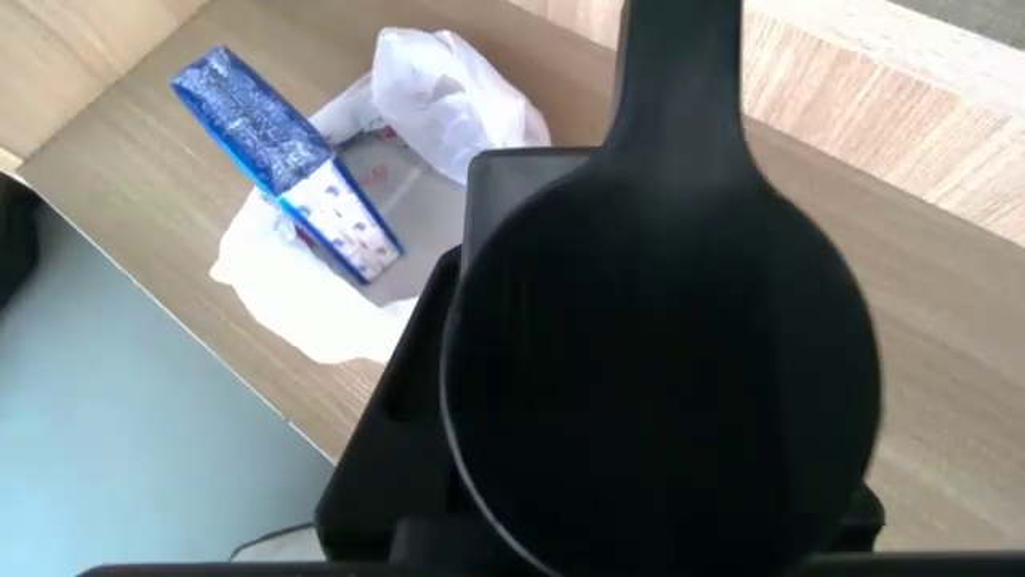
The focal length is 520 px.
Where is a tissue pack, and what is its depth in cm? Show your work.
Location: (282, 153)
Edges: (263, 190), (321, 135)
Size in pixels = sqrt((321 - 263)**2 + (190 - 135)**2) = 80 px
Real size ~ 5.3 cm
Distance = focal length * real size / size in pixels = 520 * 5.3 / 80 = 34.5 cm
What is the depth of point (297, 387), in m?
0.456
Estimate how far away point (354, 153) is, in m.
0.534
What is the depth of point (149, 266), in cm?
51.3
